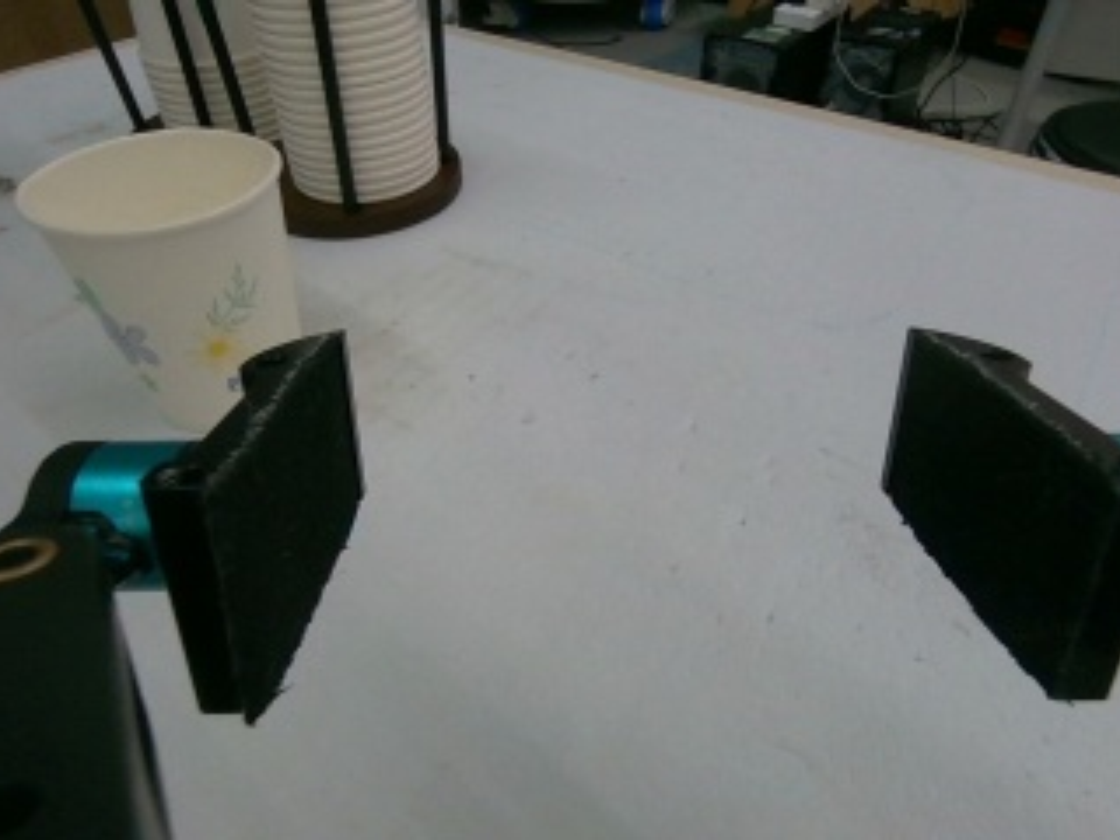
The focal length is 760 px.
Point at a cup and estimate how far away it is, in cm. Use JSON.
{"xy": [162, 264], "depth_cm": 20.6}
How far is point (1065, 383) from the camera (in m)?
0.273
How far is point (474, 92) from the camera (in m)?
0.493
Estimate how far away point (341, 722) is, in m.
0.182
